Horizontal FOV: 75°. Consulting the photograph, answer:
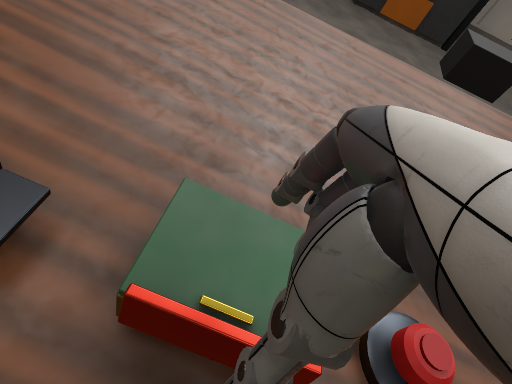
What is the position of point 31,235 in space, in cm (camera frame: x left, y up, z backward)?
(20.3, -3.9, -30.0)

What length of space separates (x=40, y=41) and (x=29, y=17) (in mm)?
57

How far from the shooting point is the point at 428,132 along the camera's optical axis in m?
0.086

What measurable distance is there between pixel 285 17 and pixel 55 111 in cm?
57.3

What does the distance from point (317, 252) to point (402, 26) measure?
4568 millimetres

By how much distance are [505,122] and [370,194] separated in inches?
38.13

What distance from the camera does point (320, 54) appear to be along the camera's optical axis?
2.338 ft

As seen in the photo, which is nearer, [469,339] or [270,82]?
[469,339]

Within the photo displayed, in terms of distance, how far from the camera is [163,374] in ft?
0.888

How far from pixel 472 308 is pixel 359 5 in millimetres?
4464

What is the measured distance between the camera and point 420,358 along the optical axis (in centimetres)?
30.1

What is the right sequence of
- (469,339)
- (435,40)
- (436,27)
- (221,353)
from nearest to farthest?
1. (469,339)
2. (221,353)
3. (436,27)
4. (435,40)

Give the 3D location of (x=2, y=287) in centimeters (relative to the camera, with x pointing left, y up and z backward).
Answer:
(20.6, -7.8, -26.9)

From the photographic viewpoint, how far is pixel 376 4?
12.140ft

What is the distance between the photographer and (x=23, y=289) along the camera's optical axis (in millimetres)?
273

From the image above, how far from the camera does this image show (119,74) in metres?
0.465

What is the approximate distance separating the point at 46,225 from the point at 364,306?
316mm

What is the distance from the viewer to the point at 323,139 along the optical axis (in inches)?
5.99

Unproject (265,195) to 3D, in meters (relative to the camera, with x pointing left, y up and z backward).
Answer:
(-0.012, -0.004, -0.422)

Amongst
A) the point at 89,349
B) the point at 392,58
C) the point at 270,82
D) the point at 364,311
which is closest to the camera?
the point at 364,311

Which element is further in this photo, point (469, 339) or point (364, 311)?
point (364, 311)

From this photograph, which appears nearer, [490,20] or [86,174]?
[86,174]

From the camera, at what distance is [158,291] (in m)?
0.249
